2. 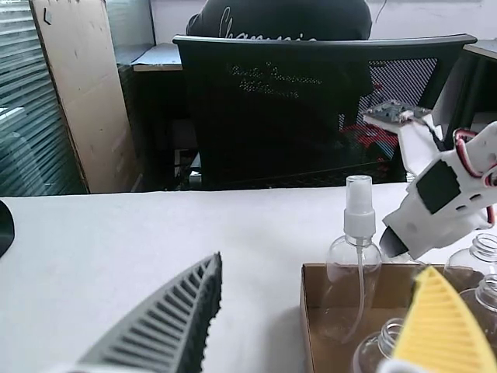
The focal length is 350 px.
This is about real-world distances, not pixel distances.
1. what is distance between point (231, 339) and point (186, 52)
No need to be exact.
Point (231, 339) and point (186, 52) sit about 413 mm from each other.
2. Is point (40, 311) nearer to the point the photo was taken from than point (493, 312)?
no
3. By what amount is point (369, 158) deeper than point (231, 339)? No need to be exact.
Point (369, 158) is more remote from the camera than point (231, 339) by 366 mm.
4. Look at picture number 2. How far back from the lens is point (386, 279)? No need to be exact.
The depth of point (386, 279) is 318 mm.
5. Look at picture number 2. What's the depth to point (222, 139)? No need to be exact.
The depth at point (222, 139) is 638 mm.
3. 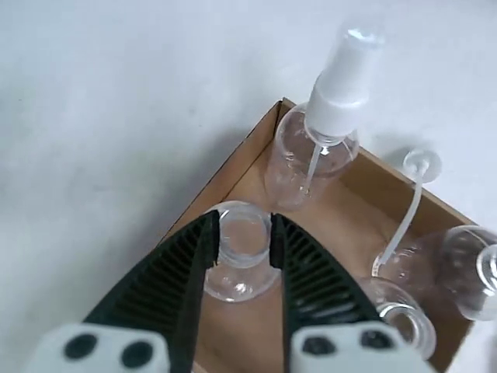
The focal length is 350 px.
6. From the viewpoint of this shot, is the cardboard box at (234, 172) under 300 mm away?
yes
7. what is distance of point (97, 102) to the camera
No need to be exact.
In this image, the depth of point (97, 102) is roughly 292 mm.
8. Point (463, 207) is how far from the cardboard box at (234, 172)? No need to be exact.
The direct distance between the cardboard box at (234, 172) and point (463, 207) works out to 176 mm.
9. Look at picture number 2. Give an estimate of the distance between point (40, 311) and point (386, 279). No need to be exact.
A string stretched from point (40, 311) to point (386, 279) would measure 326 mm.
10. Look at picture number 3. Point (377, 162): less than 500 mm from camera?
yes
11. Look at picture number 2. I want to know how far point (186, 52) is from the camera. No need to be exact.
The distance from the camera to point (186, 52) is 540 mm.
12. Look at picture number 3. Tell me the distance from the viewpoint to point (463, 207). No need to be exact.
The range from the camera to point (463, 207) is 266 mm.
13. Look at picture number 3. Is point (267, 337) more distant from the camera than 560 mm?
no
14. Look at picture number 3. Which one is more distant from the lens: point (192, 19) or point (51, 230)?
Measured from the camera, the farther of point (192, 19) and point (51, 230) is point (192, 19).
